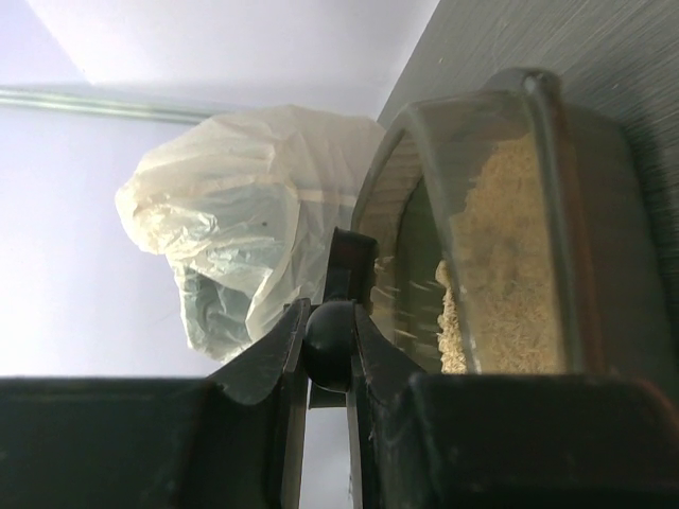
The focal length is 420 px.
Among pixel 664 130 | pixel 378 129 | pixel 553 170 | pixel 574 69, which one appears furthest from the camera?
pixel 378 129

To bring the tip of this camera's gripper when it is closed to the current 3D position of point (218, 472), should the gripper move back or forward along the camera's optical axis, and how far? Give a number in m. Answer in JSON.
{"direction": "back", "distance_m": 0.108}

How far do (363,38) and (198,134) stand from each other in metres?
0.394

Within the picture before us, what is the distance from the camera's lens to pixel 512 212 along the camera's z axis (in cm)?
17.6

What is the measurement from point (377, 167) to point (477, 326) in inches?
6.27

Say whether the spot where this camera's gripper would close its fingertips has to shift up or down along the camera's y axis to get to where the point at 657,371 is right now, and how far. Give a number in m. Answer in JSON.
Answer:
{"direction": "down", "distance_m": 0.029}

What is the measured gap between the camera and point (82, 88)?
2.807ft

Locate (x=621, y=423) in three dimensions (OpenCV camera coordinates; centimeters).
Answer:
(2.2, 1.3, 3.2)

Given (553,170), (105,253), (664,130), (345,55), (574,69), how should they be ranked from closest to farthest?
(553,170), (664,130), (574,69), (345,55), (105,253)

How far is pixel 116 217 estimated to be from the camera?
2.915ft

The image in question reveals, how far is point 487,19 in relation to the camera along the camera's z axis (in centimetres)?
39.0

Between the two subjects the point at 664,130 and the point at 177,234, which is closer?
the point at 664,130

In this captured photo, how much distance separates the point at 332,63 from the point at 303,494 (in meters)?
0.868

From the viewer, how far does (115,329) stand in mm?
858

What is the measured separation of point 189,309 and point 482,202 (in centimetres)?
33.1

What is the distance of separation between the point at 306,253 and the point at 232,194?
0.319 feet

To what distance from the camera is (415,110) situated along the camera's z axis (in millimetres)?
208

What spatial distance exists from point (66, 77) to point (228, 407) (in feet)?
3.294

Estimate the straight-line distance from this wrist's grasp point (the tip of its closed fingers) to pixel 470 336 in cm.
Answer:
6.3

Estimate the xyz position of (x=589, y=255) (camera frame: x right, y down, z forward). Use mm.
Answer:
(99, -2, 160)

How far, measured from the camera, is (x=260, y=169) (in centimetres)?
34.5

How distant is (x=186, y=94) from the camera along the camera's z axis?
86.5 cm

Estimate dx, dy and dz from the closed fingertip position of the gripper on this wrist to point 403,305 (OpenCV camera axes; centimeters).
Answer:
(6.9, 2.7, 24.8)

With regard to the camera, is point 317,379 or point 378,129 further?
point 378,129

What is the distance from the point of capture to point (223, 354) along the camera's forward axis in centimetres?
49.0

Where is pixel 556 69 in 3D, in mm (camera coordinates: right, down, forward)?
(152, -130, 281)

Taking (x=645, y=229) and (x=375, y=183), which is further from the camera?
(x=375, y=183)
